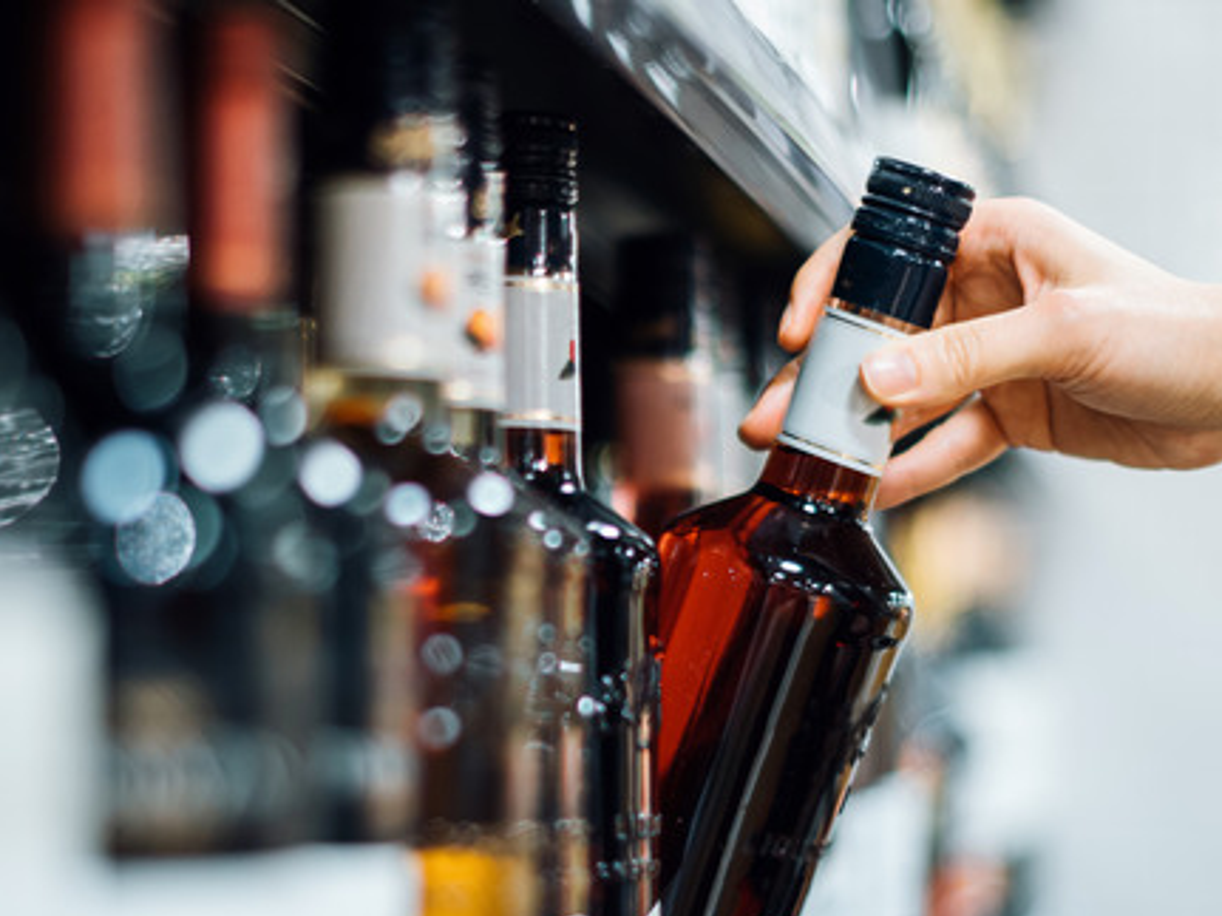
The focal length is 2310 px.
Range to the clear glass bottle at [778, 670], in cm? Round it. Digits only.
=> 62
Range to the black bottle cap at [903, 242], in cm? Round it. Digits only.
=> 61
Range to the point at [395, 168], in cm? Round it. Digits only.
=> 52
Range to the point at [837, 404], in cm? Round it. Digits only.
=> 62
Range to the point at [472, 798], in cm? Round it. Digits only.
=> 53
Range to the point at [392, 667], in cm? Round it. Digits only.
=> 50
